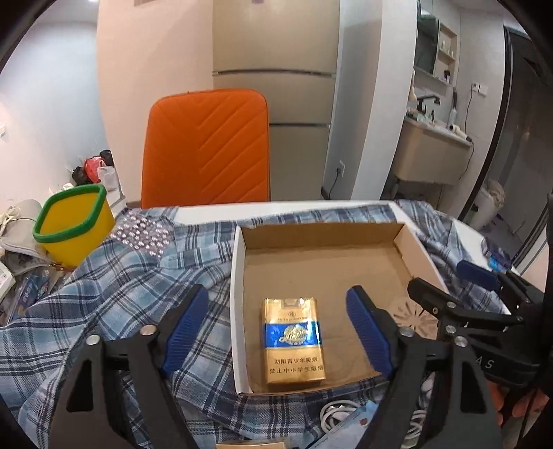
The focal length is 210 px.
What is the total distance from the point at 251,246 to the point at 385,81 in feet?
3.601

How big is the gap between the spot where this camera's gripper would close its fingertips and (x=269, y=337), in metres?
0.075

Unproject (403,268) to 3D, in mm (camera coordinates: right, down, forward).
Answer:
(182, 54, 259)

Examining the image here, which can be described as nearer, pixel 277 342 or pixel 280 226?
pixel 277 342

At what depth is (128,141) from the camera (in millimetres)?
1160

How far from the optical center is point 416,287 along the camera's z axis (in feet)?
0.442

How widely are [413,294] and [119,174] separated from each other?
73.27 inches

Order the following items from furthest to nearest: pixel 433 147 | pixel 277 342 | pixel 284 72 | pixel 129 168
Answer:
1. pixel 129 168
2. pixel 433 147
3. pixel 284 72
4. pixel 277 342

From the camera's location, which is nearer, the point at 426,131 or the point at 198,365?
the point at 198,365

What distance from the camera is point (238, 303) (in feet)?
0.635

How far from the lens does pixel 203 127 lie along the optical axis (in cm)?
45.3

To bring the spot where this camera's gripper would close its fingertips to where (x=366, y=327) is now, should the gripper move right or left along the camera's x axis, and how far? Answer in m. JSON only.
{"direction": "right", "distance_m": 0.040}

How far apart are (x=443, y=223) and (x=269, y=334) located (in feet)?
1.250

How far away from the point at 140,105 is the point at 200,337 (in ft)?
4.910

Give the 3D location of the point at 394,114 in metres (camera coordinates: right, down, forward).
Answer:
(0.650, -0.632, 0.895)

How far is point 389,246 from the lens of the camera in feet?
0.942

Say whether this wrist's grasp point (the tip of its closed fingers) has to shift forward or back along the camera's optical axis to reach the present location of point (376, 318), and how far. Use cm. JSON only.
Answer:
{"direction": "back", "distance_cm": 5.3}

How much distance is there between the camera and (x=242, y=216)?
13.15 inches

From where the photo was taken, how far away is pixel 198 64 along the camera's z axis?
36.67 inches

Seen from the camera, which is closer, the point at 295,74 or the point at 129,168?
the point at 295,74

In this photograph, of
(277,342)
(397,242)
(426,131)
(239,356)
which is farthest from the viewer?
(426,131)

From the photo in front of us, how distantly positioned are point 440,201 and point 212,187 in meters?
2.105

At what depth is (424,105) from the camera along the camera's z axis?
1.158 metres

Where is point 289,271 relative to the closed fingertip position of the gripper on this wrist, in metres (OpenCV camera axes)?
(0.017, 0.014, 0.120)

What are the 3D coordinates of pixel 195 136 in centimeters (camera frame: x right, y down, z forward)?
(-19.8, -23.5, 46.5)

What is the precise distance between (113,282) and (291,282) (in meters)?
0.209

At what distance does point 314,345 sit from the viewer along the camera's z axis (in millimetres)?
167
